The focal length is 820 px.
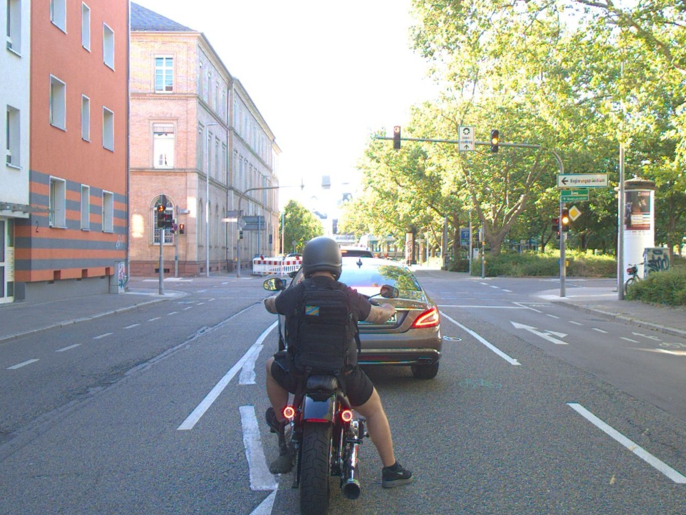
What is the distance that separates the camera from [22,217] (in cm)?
2155

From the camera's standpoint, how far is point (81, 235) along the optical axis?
2607cm

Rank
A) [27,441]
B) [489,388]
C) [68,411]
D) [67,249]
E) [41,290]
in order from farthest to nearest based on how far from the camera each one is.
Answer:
[67,249], [41,290], [489,388], [68,411], [27,441]

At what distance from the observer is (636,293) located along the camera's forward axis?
2564cm

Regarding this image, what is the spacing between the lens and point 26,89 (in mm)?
21741

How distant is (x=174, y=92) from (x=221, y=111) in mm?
8863

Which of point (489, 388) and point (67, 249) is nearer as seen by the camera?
point (489, 388)

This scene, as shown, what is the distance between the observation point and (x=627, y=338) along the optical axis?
612 inches

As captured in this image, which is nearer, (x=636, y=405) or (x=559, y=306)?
(x=636, y=405)

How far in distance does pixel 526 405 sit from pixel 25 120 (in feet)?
57.1

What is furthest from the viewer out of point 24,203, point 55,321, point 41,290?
point 41,290

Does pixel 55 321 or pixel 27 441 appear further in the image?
pixel 55 321

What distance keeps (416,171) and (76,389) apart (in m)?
60.8

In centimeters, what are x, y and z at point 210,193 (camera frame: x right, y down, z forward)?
(-856, -397, 5353)

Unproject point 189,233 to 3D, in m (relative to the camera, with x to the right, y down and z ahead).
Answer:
(-8.91, -1.34, 48.31)

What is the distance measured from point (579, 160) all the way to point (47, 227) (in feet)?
115

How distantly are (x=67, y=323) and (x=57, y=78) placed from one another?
8.90 m

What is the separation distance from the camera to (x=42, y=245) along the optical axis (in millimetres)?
22767

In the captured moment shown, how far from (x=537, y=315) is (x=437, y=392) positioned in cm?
1260

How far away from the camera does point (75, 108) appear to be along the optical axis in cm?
2547

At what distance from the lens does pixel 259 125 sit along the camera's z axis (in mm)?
79133

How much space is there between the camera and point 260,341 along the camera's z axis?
14497 millimetres

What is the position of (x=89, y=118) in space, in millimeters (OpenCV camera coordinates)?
(-8221, -4280, 26893)
